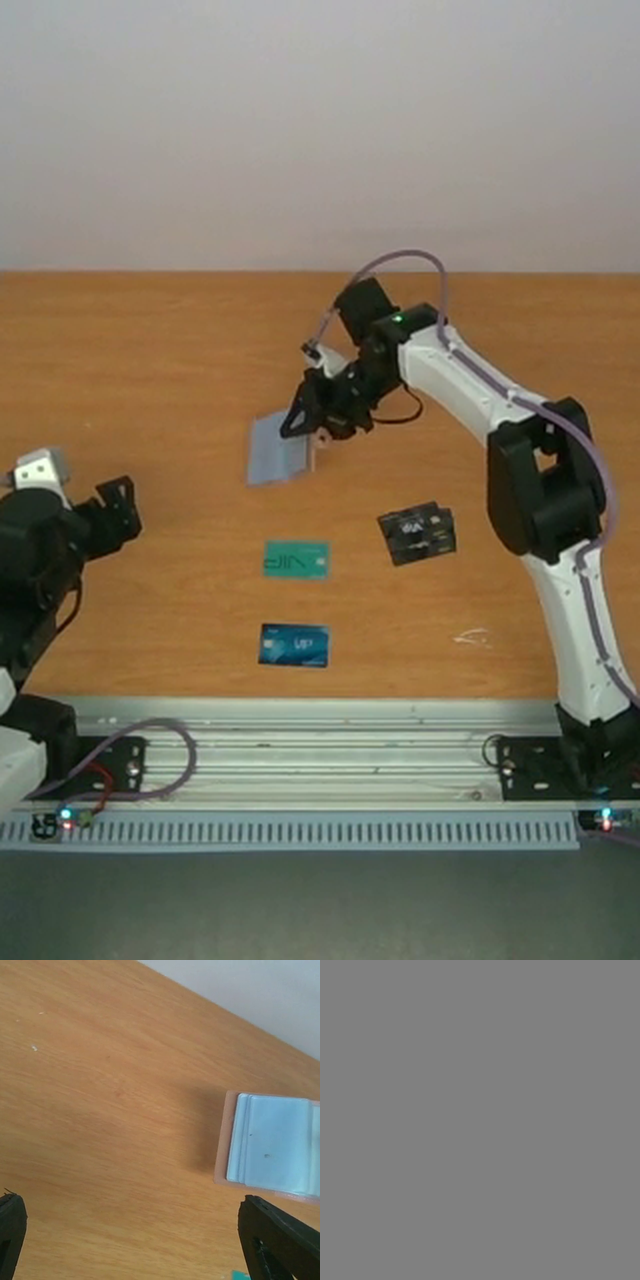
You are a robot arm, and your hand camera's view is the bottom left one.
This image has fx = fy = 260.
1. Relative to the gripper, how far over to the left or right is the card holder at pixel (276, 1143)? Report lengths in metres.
Right: 0.140 m
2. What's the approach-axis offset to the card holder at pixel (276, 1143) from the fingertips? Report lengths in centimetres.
14.9 cm
